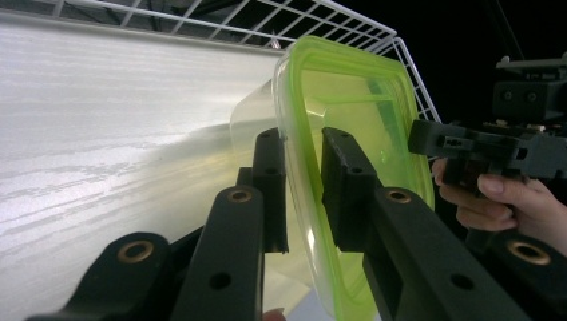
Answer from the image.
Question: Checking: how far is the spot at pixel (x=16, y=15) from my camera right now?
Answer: 10.5 cm

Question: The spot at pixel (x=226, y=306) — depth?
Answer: 4.7 cm

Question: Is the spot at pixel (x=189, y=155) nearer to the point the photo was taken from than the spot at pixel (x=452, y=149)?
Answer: yes

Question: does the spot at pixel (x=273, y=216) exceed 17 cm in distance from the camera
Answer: no

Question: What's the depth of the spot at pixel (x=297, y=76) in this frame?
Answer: 11.2 cm

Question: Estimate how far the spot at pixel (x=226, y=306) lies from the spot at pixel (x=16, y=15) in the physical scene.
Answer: 13.0 cm

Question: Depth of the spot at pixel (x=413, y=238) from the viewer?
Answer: 6.1 cm

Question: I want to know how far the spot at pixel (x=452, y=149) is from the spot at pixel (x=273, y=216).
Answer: 17.3 cm

